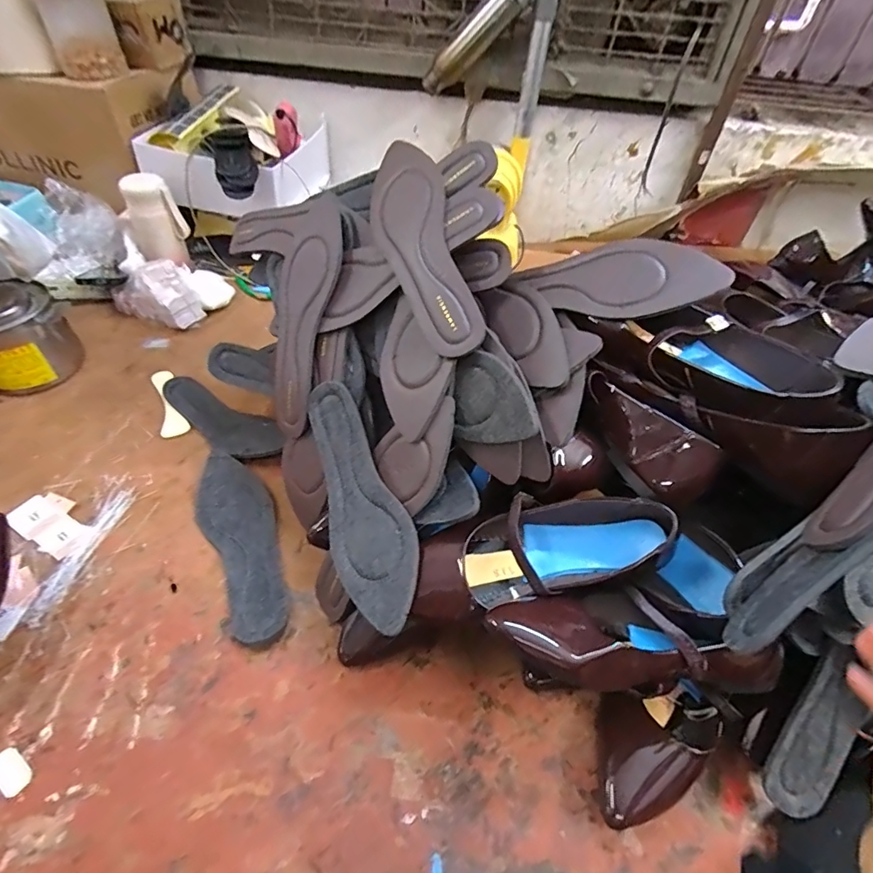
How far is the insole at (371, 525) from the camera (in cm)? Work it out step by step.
Opposite edges: (343, 385), (382, 635)
True span: about 24.3 cm
Apparent span = sqrt((382 - 343)^2 + (635 - 385)^2) = 253 px
Focal length: about 480 px
Depth = focal length * true span / apparent span = 480 * 24.3 / 253 = 46.1 cm
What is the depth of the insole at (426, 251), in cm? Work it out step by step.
Opposite edges: (393, 142), (455, 358)
True span: about 22.0 cm
Apparent span = sqrt((455 - 393)^2 + (358 - 142)^2) = 225 px
Depth = focal length * true span / apparent span = 480 * 22.0 / 225 = 46.9 cm
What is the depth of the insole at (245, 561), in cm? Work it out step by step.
Opposite edges: (225, 453), (257, 647)
True span: about 22.8 cm
Apparent span = sqrt((257 - 225)^2 + (647 - 453)^2) = 197 px
Depth = focal length * true span / apparent span = 480 * 22.8 / 197 = 55.6 cm
